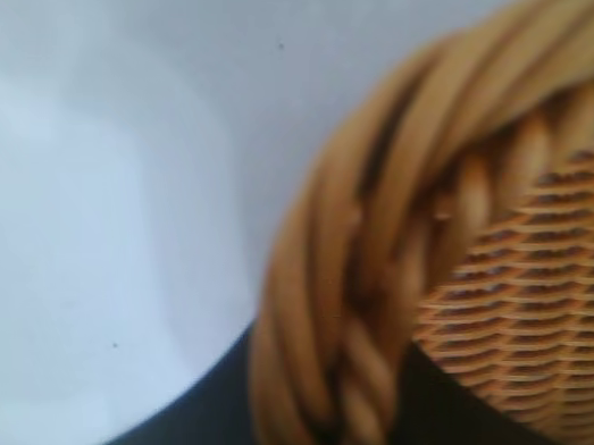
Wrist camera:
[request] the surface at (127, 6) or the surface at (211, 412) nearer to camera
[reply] surface at (211, 412)
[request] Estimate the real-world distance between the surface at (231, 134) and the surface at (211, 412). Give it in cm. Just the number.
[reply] 9.2
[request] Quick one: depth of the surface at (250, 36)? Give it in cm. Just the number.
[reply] 14.5
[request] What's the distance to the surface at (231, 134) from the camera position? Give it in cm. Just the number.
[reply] 15.4
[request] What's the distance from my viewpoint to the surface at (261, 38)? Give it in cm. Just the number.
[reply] 14.6
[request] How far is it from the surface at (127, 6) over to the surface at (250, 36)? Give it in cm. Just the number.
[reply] 2.9
